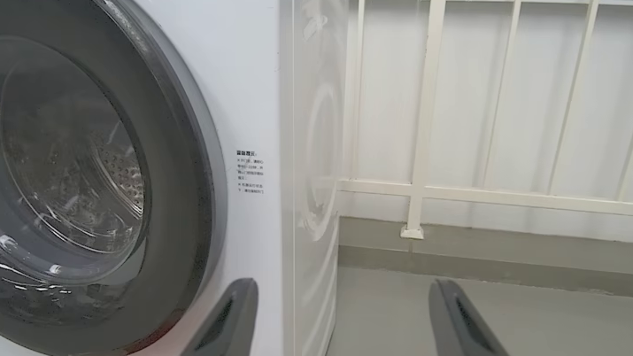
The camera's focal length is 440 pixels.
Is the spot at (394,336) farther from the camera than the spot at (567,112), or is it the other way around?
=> the spot at (567,112)
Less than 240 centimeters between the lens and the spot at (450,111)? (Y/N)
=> Y
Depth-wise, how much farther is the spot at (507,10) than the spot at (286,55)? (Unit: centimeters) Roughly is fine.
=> ~72 centimeters
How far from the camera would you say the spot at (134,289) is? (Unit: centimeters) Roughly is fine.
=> ~50 centimeters
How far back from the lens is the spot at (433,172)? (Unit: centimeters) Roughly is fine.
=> ~130 centimeters
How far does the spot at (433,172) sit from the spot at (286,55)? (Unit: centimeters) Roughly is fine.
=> ~94 centimeters
